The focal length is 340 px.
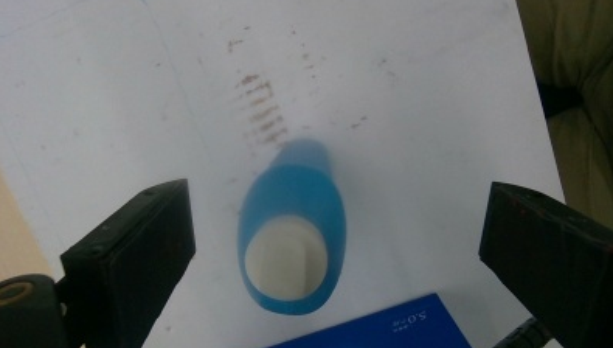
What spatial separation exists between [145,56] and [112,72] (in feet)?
0.110

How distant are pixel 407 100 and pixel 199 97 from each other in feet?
0.609

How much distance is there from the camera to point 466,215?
12.46 inches

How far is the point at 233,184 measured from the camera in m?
0.315

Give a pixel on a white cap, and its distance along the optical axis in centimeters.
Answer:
(284, 263), 13.0 centimeters

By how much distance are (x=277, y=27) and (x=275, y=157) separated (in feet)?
0.373

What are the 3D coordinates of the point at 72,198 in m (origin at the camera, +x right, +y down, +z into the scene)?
(-0.225, 0.023, 0.318)

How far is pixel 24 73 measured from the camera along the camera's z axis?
29.7 cm

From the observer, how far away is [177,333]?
0.345 meters

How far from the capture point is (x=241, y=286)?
334 mm

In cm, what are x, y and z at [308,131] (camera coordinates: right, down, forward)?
(0.1, -3.9, 30.7)

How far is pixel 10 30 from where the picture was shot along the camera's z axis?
29.0 cm

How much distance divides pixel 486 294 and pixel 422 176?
0.136 m

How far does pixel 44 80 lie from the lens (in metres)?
0.298

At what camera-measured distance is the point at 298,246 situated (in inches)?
5.11
